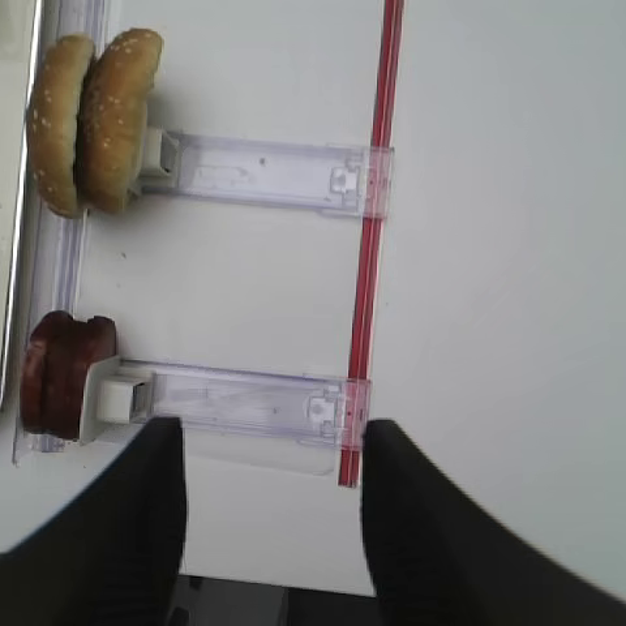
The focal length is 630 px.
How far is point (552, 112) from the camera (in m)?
0.35
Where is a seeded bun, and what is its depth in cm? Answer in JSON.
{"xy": [58, 85], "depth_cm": 26.0}
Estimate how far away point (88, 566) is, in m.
0.07
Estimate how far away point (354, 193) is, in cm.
34.8
